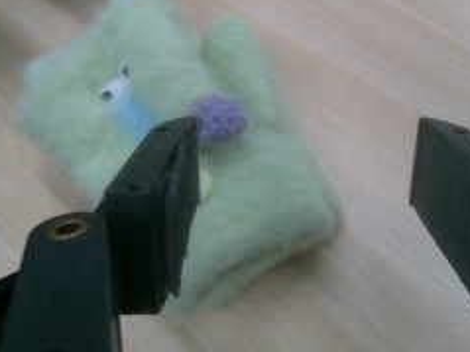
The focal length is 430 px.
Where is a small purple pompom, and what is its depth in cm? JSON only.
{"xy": [219, 113], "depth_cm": 12.8}
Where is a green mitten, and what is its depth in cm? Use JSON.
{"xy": [136, 75], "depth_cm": 14.2}
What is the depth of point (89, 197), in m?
0.13
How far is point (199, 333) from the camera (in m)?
0.14
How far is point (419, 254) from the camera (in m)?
0.14
